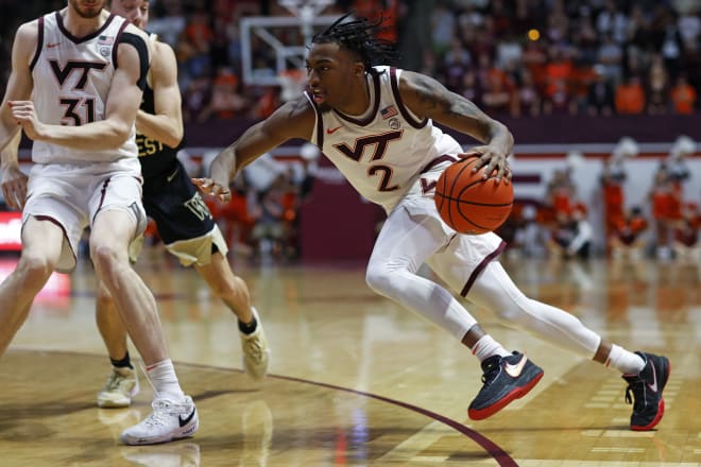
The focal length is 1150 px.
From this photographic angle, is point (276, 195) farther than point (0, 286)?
Yes

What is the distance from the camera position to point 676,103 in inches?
696

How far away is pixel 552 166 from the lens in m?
17.2

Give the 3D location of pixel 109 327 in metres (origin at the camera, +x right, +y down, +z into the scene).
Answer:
(-1.25, 0.49, 5.99)

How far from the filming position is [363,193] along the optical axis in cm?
540

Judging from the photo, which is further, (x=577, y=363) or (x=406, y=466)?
(x=577, y=363)

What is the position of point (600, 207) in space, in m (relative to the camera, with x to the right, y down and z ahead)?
(3.78, -0.39, 17.34)

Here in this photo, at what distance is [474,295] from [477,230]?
457 mm

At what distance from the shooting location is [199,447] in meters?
4.78

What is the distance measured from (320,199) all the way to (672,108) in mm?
5694

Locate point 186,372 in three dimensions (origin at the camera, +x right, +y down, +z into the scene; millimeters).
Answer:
(-965, 815, 6754)

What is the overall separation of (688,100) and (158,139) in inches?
536

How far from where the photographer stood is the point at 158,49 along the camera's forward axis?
558cm

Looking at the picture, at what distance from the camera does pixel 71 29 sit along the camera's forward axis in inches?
196

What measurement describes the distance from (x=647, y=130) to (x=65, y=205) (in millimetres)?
13302

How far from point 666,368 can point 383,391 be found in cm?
156

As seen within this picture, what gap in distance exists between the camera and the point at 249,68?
1930 cm

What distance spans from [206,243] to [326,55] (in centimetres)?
151

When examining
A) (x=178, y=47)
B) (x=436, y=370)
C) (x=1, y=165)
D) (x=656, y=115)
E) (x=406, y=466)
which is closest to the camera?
(x=406, y=466)

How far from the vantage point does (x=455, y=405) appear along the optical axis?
5.69 metres

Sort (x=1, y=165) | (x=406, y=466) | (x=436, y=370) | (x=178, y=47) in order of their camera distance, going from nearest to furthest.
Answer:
(x=406, y=466), (x=1, y=165), (x=436, y=370), (x=178, y=47)

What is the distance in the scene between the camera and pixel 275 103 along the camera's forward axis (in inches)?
744

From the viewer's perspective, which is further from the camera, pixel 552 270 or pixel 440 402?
pixel 552 270
